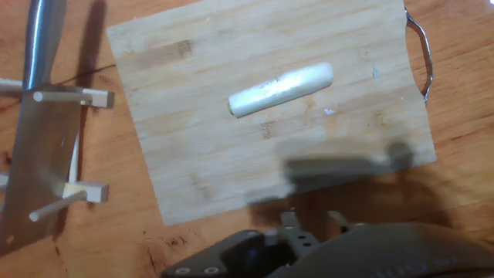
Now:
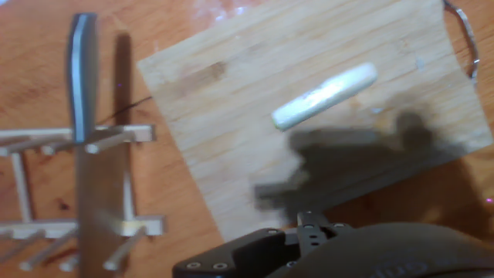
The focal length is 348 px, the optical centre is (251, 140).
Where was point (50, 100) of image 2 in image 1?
[15, 53]
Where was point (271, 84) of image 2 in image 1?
[233, 70]
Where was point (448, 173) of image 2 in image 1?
[391, 184]
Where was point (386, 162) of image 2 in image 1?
[333, 164]
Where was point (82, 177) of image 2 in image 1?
[25, 124]
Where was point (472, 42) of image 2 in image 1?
[430, 61]
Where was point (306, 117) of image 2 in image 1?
[262, 107]
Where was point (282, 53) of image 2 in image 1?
[249, 42]
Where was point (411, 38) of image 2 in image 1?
[372, 47]
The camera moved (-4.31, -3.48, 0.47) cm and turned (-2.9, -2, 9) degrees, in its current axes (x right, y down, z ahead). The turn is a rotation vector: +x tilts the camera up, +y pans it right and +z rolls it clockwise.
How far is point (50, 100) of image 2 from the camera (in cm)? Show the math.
Match in image 1: (15, 53)
Lens distortion: small
With the camera's turn undone = (15, 53) rotated by (2.9, 2, -9) degrees = (18, 73)
Shift in x = 18 − 50 = -32 px
Pixels from centre = 18 − 251 = -233 px
Depth = (focal length × move right − pixels from centre × move ahead) ÷ shift = (348 × (-4.31) − (-233) × 0.47) ÷ (-32) = (-1499.88 − (-109.51)) ÷ (-32) = -1390.37 ÷ (-32) = 43.4 cm
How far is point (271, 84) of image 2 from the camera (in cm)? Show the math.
Match in image 1: (233, 70)
Lens distortion: small
With the camera's turn undone = (233, 70) rotated by (2.9, 2, -9) degrees = (233, 54)
Shift in x = 233 − 271 = -38 px
Pixels from centre = 233 − 251 = -18 px
Depth = (focal length × move right − pixels from centre × move ahead) ÷ shift = (348 × (-4.31) − (-18) × 0.47) ÷ (-38) = (-1499.88 − (-8.46)) ÷ (-38) = -1491.42 ÷ (-38) = 39.2 cm
